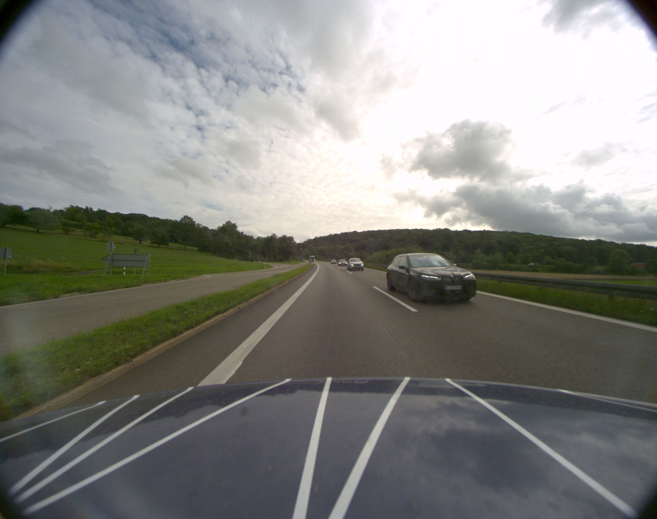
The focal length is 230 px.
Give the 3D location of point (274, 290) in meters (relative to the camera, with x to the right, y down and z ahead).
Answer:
(-2.94, 1.50, 12.27)

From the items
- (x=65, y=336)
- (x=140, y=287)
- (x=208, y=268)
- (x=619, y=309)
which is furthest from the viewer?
(x=208, y=268)

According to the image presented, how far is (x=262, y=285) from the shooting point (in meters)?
12.6

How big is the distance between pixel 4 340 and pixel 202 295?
6.24 meters

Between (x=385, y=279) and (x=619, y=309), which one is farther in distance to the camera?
(x=385, y=279)

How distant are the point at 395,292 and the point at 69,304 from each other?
1342 cm

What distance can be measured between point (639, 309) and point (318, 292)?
33.1 feet

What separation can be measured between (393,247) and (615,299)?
2757cm

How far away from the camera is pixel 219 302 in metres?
7.53

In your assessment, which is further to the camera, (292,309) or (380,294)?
(380,294)

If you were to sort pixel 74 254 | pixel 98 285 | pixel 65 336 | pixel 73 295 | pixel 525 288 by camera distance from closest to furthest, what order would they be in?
pixel 65 336 → pixel 525 288 → pixel 73 295 → pixel 98 285 → pixel 74 254

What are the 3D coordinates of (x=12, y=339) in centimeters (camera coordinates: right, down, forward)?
(-715, 174, 519)

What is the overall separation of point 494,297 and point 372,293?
477 cm

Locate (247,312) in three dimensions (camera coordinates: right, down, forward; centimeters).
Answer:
(-275, 168, 772)

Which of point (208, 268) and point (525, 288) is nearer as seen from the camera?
point (525, 288)

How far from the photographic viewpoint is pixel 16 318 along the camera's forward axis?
279 inches

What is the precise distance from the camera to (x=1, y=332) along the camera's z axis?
569 cm

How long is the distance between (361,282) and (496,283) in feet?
25.8

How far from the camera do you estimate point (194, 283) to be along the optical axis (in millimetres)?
16527

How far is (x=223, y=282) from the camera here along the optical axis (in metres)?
17.4

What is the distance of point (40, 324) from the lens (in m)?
6.37

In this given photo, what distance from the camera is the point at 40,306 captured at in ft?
29.3

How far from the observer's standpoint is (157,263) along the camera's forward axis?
36.4 metres
